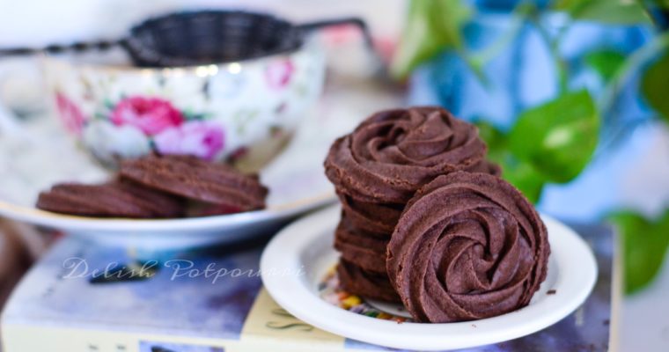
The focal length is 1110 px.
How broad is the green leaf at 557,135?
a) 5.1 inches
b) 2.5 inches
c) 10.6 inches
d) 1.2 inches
d
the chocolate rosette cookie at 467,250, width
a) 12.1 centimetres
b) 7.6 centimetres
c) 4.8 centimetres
c
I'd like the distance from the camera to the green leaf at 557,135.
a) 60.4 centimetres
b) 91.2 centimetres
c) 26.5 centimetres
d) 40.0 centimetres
d
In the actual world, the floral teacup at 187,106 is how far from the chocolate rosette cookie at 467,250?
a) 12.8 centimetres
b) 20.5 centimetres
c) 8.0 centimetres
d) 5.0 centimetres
a
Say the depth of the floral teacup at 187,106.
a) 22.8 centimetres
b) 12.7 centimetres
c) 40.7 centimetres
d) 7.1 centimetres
c
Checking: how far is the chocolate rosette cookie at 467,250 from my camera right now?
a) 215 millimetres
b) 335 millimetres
b
